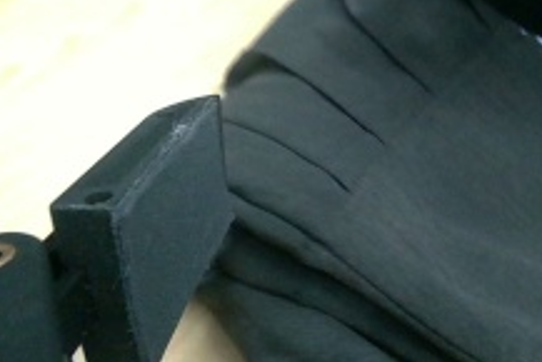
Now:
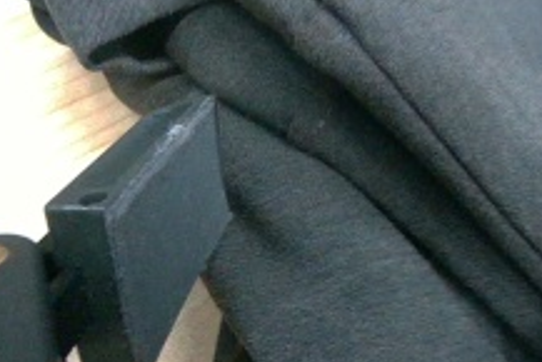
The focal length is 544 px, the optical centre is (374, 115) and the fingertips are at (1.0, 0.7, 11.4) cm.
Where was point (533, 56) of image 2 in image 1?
[420, 203]
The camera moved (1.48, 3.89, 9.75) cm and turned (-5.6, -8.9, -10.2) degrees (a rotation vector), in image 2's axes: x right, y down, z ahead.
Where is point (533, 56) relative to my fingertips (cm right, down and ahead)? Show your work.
Match in image 1: (420, 203)
Lens distortion: small
Without the rotation = (420, 203) rotated by (5.6, 8.9, 10.2) degrees = (494, 165)
Disparity in y = 165 - 56 = 109 px
Pixels from centre = 165 - 115 = 50 px
Depth = (focal length · move down - pixels from centre · move ahead) / disparity = (544 · 3.89 - 50 · 9.75) / 109 = (2116.16 - 487.5) / 109 = 1628.66 / 109 = 14.9 cm
Right of the camera = (x - centre x) · depth / focal length = (533 - 374) · 14.9 / 544 = 4.4 cm
Down from the camera = (y - centre y) · depth / focal length = (56 - 115) · 14.9 / 544 = -1.6 cm
Offset = (right, down, depth) - fingertips = (4.4, -1.6, 14.9) - (1.0, 0.7, 11.4) = (3.4, -2.3, 3.5) cm
Would closing now pinch that exact spot? no
